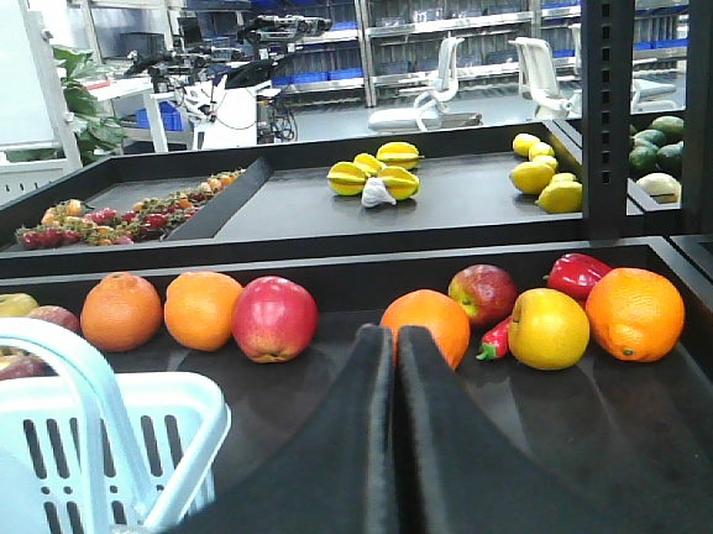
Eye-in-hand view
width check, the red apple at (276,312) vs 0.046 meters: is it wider yes
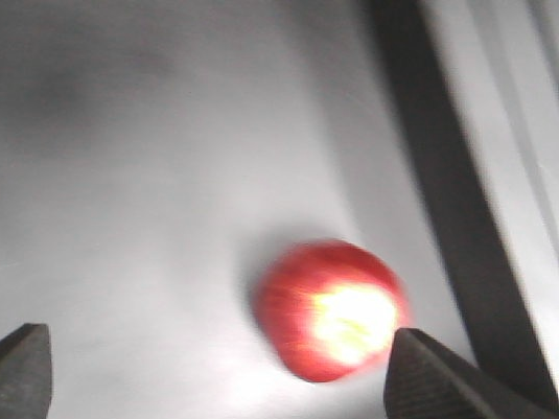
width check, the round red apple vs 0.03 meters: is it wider yes
